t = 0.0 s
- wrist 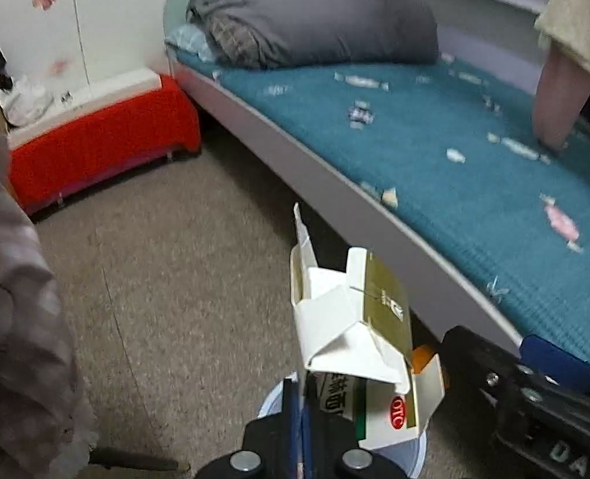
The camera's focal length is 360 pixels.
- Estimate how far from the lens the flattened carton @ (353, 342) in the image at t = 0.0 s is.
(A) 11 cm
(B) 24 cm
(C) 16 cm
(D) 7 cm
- A
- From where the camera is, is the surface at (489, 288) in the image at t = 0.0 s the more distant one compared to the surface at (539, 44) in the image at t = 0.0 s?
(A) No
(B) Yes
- A
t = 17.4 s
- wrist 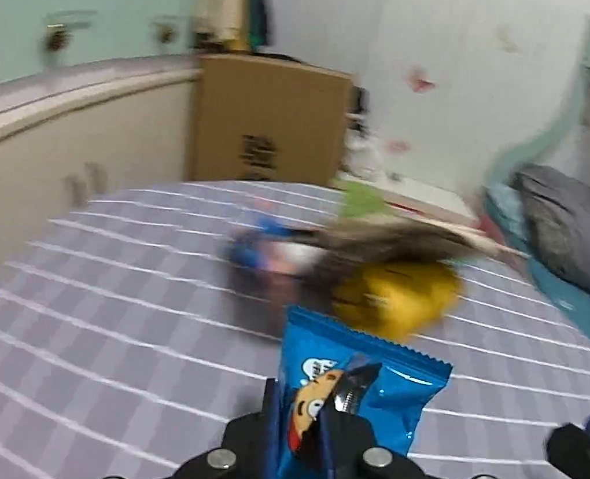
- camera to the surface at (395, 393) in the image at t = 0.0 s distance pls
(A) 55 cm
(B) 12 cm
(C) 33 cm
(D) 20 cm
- B
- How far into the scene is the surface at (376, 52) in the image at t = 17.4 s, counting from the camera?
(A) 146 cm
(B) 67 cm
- A
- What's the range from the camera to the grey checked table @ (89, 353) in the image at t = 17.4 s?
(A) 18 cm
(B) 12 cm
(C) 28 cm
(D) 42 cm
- A
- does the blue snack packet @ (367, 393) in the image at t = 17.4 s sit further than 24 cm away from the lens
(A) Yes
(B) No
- B
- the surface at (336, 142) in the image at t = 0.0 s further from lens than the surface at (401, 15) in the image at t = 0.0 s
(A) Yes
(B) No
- B
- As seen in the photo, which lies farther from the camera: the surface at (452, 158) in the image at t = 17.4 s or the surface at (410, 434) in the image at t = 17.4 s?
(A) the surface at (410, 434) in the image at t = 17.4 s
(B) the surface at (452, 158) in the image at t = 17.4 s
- B
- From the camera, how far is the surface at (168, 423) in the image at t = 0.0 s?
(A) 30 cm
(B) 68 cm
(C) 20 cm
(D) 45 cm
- B
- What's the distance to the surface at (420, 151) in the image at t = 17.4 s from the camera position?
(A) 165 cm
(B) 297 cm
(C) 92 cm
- A
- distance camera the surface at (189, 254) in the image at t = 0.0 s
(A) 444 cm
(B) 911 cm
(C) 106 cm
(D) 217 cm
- C
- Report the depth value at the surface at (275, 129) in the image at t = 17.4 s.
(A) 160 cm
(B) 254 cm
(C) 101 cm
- C
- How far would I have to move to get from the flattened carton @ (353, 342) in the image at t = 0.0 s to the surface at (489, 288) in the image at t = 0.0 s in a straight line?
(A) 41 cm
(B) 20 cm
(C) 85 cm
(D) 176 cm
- A
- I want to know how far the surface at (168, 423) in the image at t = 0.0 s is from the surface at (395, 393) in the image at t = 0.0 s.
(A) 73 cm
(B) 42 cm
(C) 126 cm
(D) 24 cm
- A
